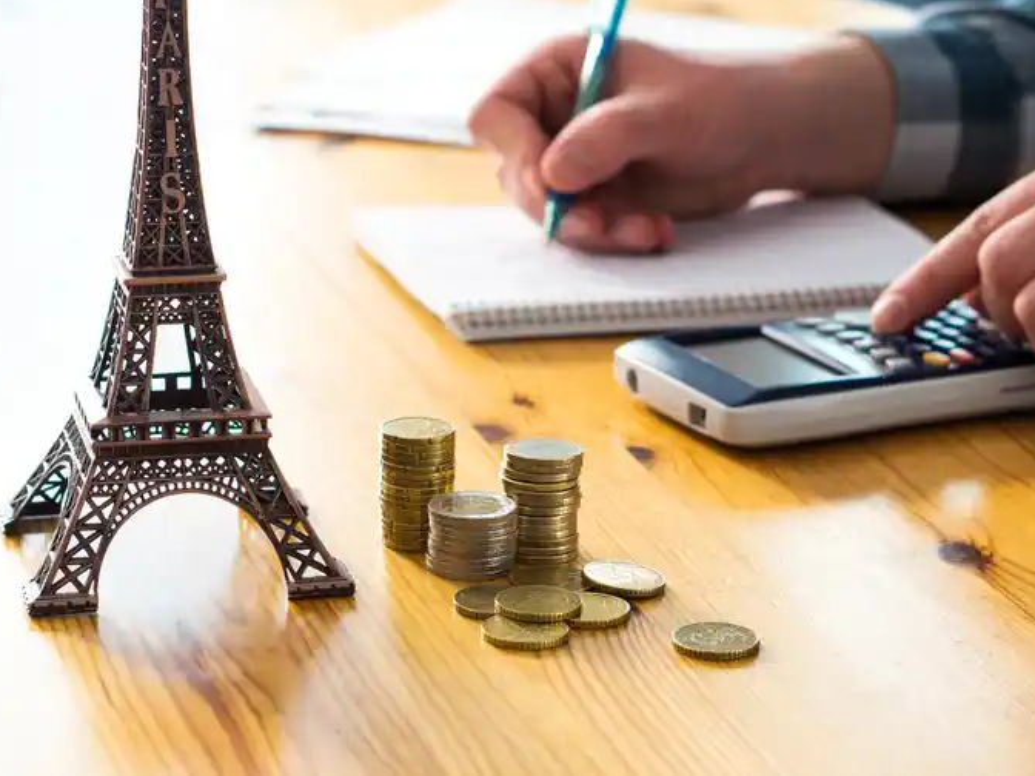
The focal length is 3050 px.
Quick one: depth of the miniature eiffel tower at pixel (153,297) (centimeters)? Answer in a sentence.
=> The distance from the camera to the miniature eiffel tower at pixel (153,297) is 95 centimetres.
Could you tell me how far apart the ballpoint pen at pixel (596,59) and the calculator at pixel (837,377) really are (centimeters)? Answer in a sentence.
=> A string stretched from the ballpoint pen at pixel (596,59) to the calculator at pixel (837,377) would measure 27 centimetres.
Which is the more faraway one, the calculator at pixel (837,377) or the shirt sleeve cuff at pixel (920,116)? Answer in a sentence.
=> Of the calculator at pixel (837,377) and the shirt sleeve cuff at pixel (920,116), the camera is farther from the shirt sleeve cuff.
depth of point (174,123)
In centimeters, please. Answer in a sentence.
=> The depth at point (174,123) is 93 centimetres.
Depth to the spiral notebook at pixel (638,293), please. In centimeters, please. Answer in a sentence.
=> The camera sees the spiral notebook at pixel (638,293) at a depth of 116 centimetres.
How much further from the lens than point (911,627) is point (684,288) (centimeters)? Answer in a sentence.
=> Relative to point (911,627), point (684,288) is further back by 26 centimetres.
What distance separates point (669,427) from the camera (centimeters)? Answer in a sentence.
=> From where the picture was taken, point (669,427) is about 104 centimetres away.
